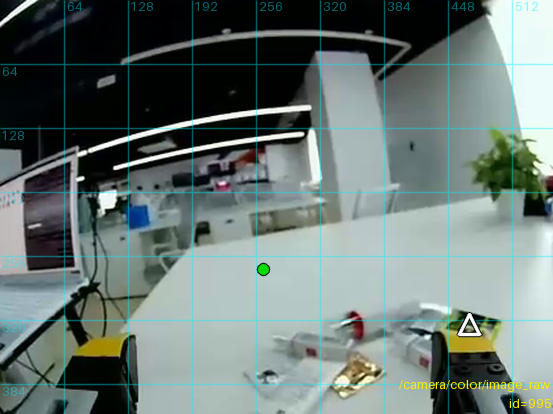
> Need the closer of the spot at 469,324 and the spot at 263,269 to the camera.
The spot at 469,324
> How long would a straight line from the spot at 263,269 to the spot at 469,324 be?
56cm
